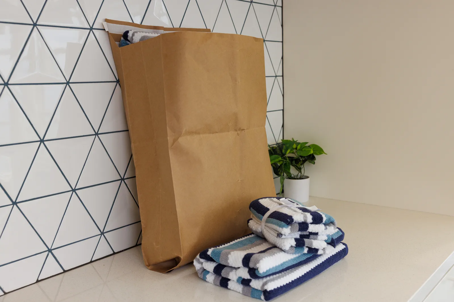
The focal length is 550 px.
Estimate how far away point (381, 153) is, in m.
1.609
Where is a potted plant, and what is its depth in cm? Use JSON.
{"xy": [293, 166], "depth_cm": 180.1}
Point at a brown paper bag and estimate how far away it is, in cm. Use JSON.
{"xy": [195, 137], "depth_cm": 124.1}
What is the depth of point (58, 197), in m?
1.256
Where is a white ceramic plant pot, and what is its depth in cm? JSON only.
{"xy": [297, 189], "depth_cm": 172.0}
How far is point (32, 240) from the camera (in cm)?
122.3
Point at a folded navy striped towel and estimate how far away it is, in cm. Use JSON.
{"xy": [252, 257], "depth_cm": 112.3}
